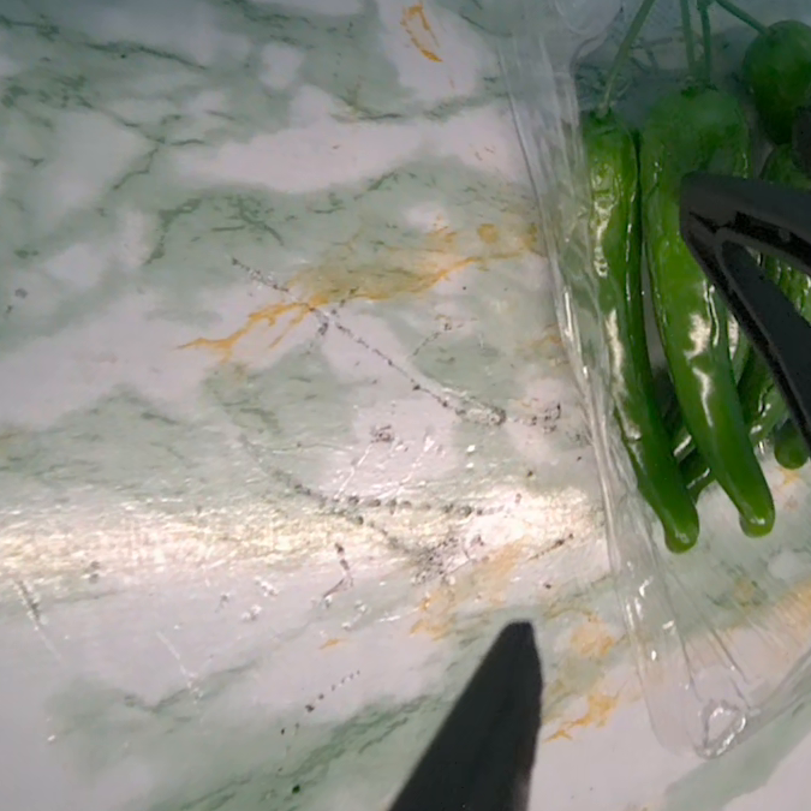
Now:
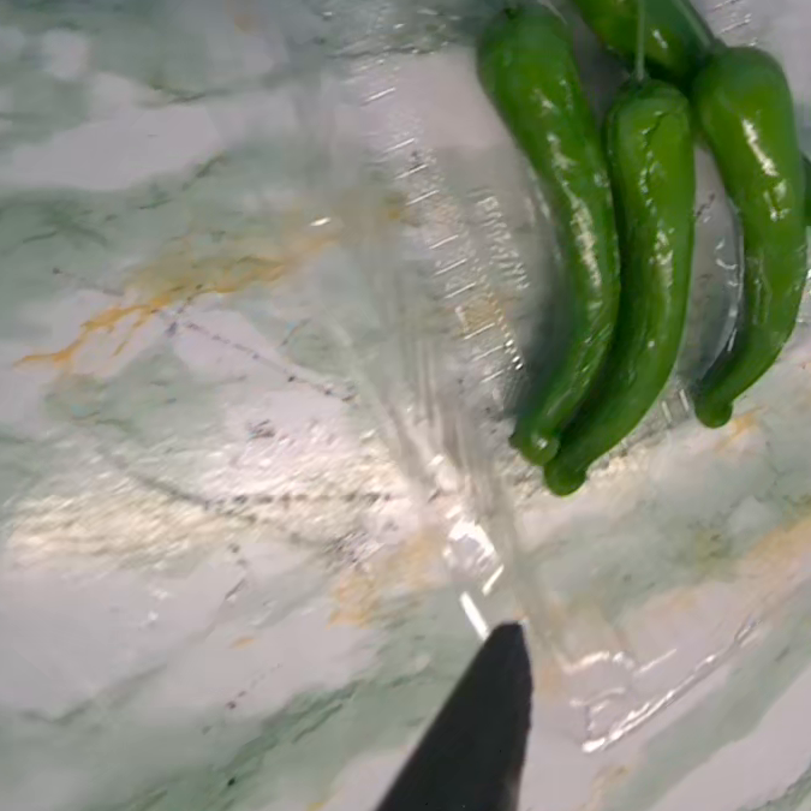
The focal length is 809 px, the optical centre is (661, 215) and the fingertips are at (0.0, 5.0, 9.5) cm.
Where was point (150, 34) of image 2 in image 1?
[353, 56]
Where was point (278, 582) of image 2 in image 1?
[371, 586]
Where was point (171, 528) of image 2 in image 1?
[288, 521]
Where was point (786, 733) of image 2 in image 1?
[793, 789]
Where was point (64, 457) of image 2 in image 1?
[208, 441]
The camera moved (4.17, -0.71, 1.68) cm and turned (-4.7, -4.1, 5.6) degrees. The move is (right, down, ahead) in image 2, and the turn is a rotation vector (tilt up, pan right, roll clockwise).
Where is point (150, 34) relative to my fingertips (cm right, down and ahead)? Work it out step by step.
In image 1: (353, 56)
Lens distortion: small
Corrected for the turn = (353, 56) rotated by (4.7, 4.1, -5.6) degrees = (396, 19)
Parallax in x = 396 - 150 = 246 px
Pixels from centre = 396 - 661 = -265 px
Depth = (focal length × move right - pixels from centre × move ahead) / parallax = (809 × 4.17 - (-265) × 1.68) / 246 = (3373.53 - (-445.2)) / 246 = 3818.73 / 246 = 15.5 cm
Right of the camera ≈ -9.9 cm
Down from the camera ≈ -3.3 cm
Offset = (right, down, depth) - fingertips = (-9.9, -3.3, 15.5) - (0.0, 5.0, 9.5) = (-9.9, -8.3, 6.0) cm
Between the fingers? no
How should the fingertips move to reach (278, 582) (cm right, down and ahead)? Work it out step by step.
In image 1: (371, 586)
Lens distortion: small
Corrected for the turn = (371, 586) rotated by (4.7, 4.1, -5.6) degrees = (475, 524)
Parallax in x = 475 - 278 = 197 px
Pixels from centre = 475 - 661 = -186 px
Depth = (focal length × move right - pixels from centre × move ahead) / parallax = (809 × 4.17 - (-186) × 1.68) / 197 = (3373.53 - (-312.48)) / 197 = 3686.01 / 197 = 18.7 cm
Right of the camera ≈ -8.9 cm
Down from the camera ≈ 8.0 cm
Offset = (right, down, depth) - fingertips = (-8.9, 8.0, 18.7) - (0.0, 5.0, 9.5) = (-8.9, 3.0, 9.2) cm
Between the fingers? no
